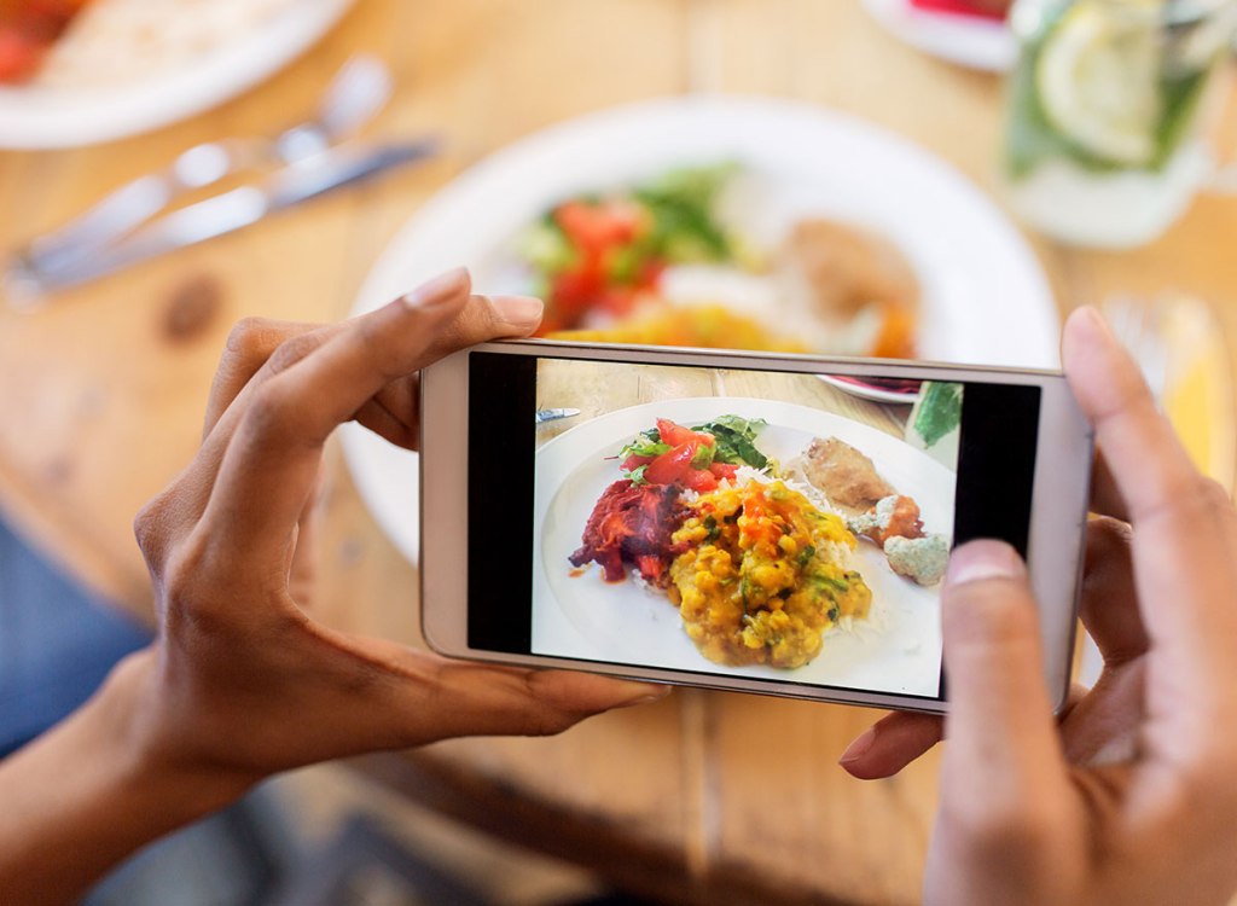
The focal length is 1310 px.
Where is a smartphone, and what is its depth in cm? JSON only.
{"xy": [737, 514], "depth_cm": 30.3}
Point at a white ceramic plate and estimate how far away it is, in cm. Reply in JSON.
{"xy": [779, 186], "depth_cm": 46.2}
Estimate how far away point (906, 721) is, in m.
0.314
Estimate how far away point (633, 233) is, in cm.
46.0
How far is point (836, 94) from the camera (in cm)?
47.8
